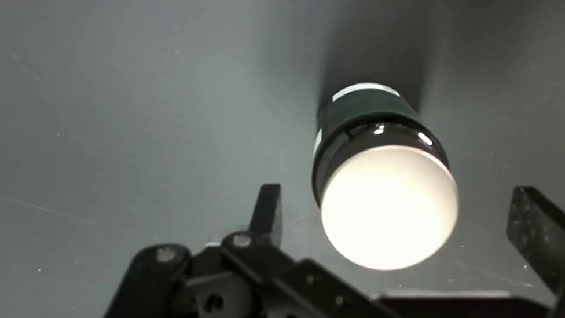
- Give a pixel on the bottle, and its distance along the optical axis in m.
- (374, 106), 0.21 m
